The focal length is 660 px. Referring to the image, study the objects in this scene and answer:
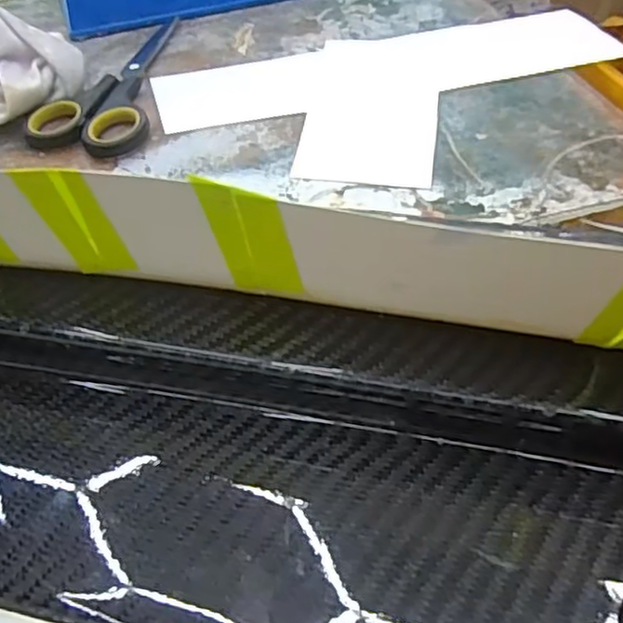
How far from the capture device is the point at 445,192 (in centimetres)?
29.0

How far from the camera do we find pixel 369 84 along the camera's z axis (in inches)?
13.68

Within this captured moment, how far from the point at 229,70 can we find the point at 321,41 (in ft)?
0.191

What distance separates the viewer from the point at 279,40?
0.382 m

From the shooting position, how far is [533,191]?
292 mm

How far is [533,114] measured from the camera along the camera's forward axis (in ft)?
1.093

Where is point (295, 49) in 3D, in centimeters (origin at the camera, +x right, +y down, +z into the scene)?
(-1.1, -15.0, 37.4)

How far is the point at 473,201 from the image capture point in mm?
287

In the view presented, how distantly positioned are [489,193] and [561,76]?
0.113 meters

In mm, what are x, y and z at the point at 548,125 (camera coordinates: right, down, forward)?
(111, -90, 327)

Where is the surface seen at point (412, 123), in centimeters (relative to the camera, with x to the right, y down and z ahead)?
(4.7, -9.2, 32.4)

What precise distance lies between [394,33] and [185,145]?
156 millimetres

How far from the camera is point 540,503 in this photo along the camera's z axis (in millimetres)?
381

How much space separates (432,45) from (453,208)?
0.144 meters

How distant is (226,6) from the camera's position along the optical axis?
1.350ft

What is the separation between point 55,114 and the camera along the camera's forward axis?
1.034 feet
